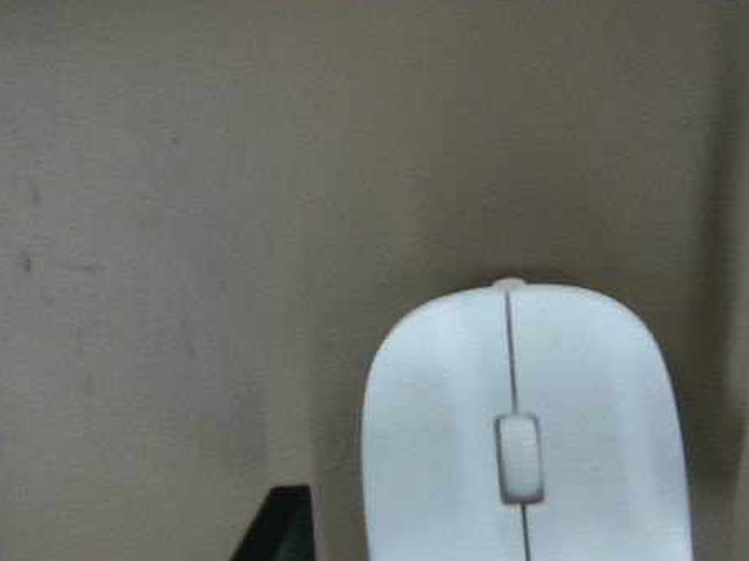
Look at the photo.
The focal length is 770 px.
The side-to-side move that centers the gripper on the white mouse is 0.6 cm to the left.
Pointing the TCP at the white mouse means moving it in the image up.
